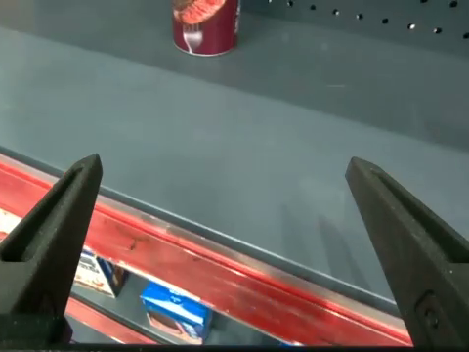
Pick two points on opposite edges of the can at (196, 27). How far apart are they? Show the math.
Real span: about 5.6 cm
Opposite edges: (173, 27), (237, 27)
Span in pixels = 237 - 173 = 64 px
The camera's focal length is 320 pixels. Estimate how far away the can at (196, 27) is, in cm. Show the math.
Depth = focal length * real span / span in pixels = 320 * 5.6 / 64 = 28.0 cm
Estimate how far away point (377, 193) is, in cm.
10.1
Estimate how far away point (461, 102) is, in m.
0.221
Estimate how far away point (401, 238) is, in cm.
8.9
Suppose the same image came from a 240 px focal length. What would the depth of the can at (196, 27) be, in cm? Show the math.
Depth = focal length * real span / span in pixels = 240 * 5.6 / 64 = 21.0 cm
